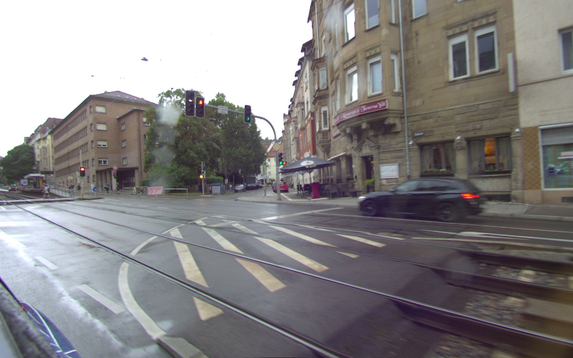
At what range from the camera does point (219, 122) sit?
70.0 metres

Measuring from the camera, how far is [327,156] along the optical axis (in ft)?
88.3

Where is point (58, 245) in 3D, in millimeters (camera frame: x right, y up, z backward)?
(-5606, -1639, -7482)

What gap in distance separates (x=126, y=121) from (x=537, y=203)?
61767 mm

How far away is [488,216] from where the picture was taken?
345 inches

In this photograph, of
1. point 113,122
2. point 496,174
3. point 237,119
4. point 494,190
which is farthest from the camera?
point 237,119

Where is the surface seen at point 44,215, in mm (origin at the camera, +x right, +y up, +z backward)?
(-12742, -1933, -15949)

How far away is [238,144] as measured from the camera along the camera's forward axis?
70.5 metres

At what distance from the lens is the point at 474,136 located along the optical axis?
44.1 ft

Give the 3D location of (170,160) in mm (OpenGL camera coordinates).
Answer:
(-15585, 2445, -41511)

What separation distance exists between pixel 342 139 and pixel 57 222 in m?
17.2

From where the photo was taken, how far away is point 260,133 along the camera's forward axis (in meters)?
73.8

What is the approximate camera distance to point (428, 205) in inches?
382

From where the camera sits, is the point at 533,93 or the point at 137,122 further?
the point at 137,122

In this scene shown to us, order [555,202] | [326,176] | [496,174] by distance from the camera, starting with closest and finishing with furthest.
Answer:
1. [555,202]
2. [496,174]
3. [326,176]

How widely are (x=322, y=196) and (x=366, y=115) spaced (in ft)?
23.5

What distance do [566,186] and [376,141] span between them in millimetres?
8030

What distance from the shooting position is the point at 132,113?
54.8 meters

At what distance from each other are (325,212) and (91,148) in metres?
60.7

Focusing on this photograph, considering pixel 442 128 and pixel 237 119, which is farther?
pixel 237 119

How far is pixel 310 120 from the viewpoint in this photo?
36.7 m

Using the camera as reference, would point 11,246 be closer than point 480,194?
Yes

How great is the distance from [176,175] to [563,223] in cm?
3848
